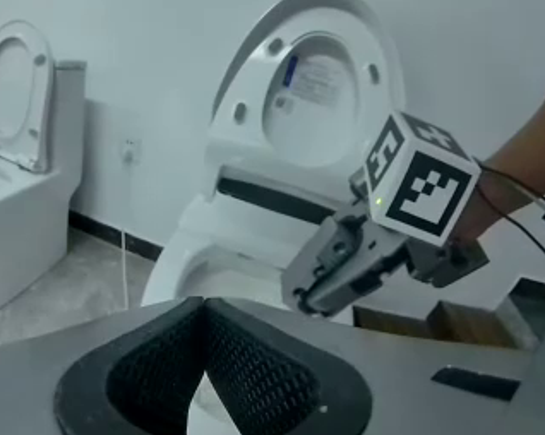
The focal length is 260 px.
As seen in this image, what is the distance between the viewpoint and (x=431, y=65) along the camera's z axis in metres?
0.625

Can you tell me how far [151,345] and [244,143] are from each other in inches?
19.53

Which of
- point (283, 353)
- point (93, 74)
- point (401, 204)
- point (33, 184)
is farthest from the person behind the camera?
point (93, 74)

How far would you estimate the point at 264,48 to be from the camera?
51.1cm

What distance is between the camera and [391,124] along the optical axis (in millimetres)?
208

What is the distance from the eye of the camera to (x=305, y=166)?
0.546 metres

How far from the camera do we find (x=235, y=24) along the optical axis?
1.908ft

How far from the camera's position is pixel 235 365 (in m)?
0.093

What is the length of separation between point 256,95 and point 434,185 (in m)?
0.439

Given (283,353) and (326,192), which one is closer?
(283,353)

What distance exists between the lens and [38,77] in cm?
41.5

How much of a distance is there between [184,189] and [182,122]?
225 millimetres

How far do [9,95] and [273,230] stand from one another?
2.744ft

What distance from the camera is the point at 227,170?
570 mm

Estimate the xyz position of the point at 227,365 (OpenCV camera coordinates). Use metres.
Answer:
(-0.015, 0.059, 0.097)

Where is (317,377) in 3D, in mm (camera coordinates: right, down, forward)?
(14, 42, 67)

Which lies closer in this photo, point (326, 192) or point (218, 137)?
point (218, 137)

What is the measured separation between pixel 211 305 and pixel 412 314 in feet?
3.896

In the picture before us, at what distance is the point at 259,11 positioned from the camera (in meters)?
0.565

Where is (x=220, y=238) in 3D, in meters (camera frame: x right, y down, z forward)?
(-0.112, 0.049, 0.565)

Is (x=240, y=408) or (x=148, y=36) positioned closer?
(x=240, y=408)

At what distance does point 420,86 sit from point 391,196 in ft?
2.171

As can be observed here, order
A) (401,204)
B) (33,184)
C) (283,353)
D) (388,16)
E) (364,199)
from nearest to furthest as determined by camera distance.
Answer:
(283,353)
(401,204)
(364,199)
(33,184)
(388,16)
